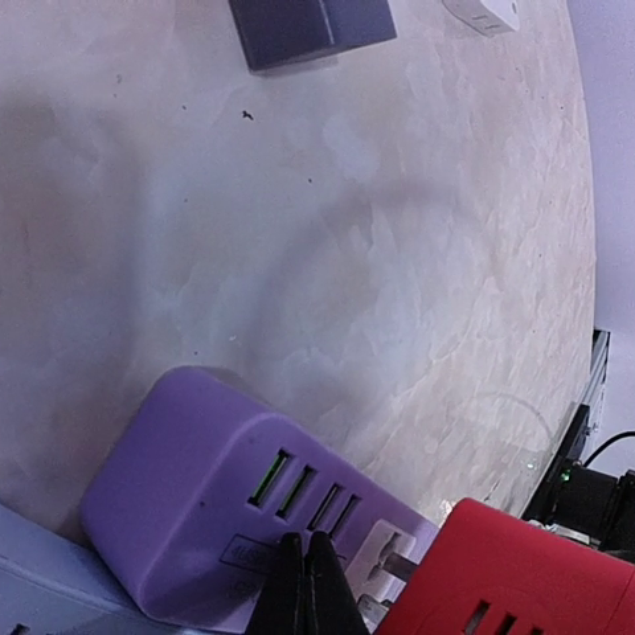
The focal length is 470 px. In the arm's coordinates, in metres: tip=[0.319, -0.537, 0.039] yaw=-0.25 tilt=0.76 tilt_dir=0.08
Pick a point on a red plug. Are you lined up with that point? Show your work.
Red plug: pixel (533, 582)
Going straight down, the gripper lands at: (216, 488)
Offset right in the picture ≈ 0.020 m
Offset up in the picture ≈ 0.002 m
Picture right, in the arm's axes = (cos(yaw), sin(yaw)) = (cos(-0.25), sin(-0.25)) = (0.969, -0.247)
Picture up, in the arm's axes = (-sin(yaw), cos(yaw)) = (0.247, 0.969)
Move = offset right × picture right + offset up × picture up = 0.020 × (0.969, -0.247) + 0.002 × (0.247, 0.969) = (0.020, -0.003) m
New position = tip + move = (0.319, -0.537) + (0.020, -0.003) = (0.339, -0.540) m
Distance to move = √(0.020² + (-0.003)²) = 0.02022 m
Lined up (within 0.02 m)? 0.02022 ≥ 0.02, so no
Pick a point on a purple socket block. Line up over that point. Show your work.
Purple socket block: pixel (203, 490)
Going straight down, the gripper lands at: (216, 488)
Offset right in the picture ≈ -0.020 m
Offset up in the picture ≈ 0.025 m
Picture right, in the arm's axes = (cos(yaw), sin(yaw)) = (cos(-0.25), sin(-0.25)) = (0.969, -0.247)
Picture up, in the arm's axes = (-sin(yaw), cos(yaw)) = (0.247, 0.969)
Move = offset right × picture right + offset up × picture up = -0.020 × (0.969, -0.247) + 0.025 × (0.247, 0.969) = (-0.013, 0.029) m
New position = tip + move = (0.319, -0.537) + (-0.013, 0.029) = (0.306, -0.508) m
Distance to move = √((-0.013)² + 0.029²) = 0.032 m
Lined up to begin with (within 0.02 m)? 0.032 ≥ 0.02, so no
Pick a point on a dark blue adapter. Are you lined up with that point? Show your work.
Dark blue adapter: pixel (308, 24)
Going straight down, the gripper lands at: (216, 488)
Offset right in the picture ≈ 0.013 m
Offset up in the picture ≈ 0.111 m
Picture right, in the arm's axes = (cos(yaw), sin(yaw)) = (cos(-0.25), sin(-0.25)) = (0.969, -0.247)
Picture up, in the arm's axes = (-sin(yaw), cos(yaw)) = (0.247, 0.969)
Move = offset right × picture right + offset up × picture up = 0.013 × (0.969, -0.247) + 0.111 × (0.247, 0.969) = (0.040, 0.104) m
New position = tip + move = (0.319, -0.537) + (0.040, 0.104) = (0.359, -0.433) m
Distance to move = √(0.040² + 0.104²) = 0.111 m
Lined up (within 0.02 m)? 0.111 ≥ 0.02, so no
